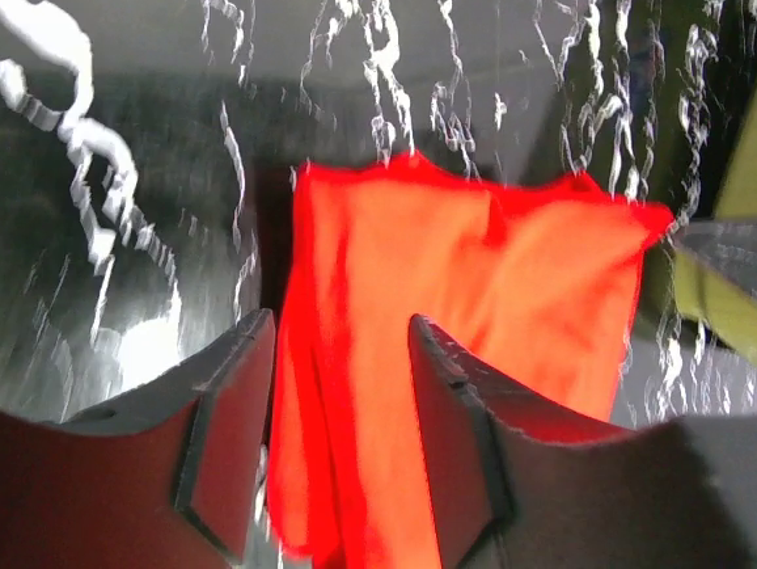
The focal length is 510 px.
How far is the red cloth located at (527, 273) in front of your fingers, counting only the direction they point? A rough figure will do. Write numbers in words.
Eighty-five millimetres.

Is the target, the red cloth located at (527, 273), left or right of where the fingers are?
Right.

